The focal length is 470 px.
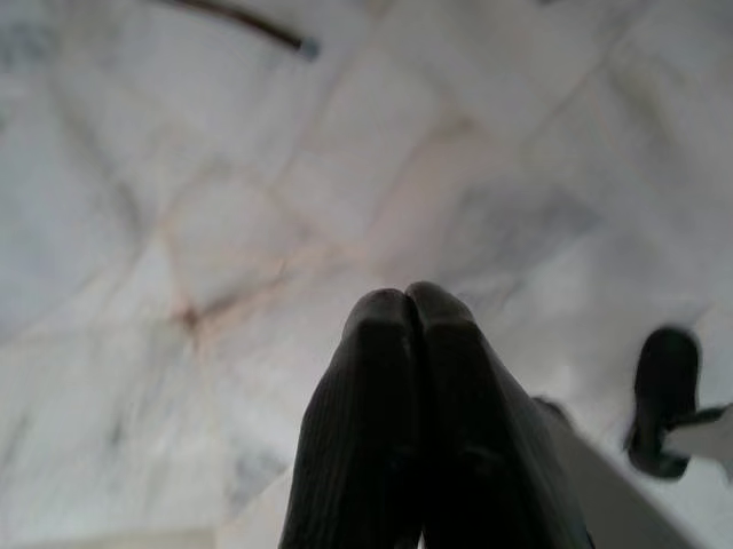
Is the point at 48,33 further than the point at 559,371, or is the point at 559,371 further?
the point at 48,33

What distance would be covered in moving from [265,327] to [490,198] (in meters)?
0.368

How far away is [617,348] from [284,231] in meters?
0.482

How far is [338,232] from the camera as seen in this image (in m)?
0.672

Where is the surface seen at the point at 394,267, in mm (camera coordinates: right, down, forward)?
(32, -7, 661)

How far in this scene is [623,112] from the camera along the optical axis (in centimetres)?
63.7

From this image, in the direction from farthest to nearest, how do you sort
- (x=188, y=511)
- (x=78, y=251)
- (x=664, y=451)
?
(x=78, y=251) > (x=188, y=511) > (x=664, y=451)

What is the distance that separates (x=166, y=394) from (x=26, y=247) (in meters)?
0.366

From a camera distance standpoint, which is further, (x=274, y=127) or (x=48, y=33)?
(x=48, y=33)

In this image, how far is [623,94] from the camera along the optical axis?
2.097ft

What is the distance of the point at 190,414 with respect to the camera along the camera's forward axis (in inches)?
27.29

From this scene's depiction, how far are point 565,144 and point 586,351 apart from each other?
11.08 inches

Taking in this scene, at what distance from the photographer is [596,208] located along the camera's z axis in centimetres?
63.2

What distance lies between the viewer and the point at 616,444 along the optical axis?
61.7 cm

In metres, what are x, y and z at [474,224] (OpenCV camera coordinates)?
(0.141, -0.065, 0.648)

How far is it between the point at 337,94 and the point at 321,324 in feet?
1.094

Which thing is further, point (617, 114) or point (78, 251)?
point (78, 251)

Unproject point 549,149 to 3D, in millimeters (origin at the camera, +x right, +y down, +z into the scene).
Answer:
(242, -168, 643)

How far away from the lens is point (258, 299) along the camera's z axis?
684 mm

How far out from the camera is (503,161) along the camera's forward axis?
0.649 metres

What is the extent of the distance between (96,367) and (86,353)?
29mm

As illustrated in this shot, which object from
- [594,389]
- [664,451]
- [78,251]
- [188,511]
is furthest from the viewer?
[78,251]

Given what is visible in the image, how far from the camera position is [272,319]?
68.1 centimetres
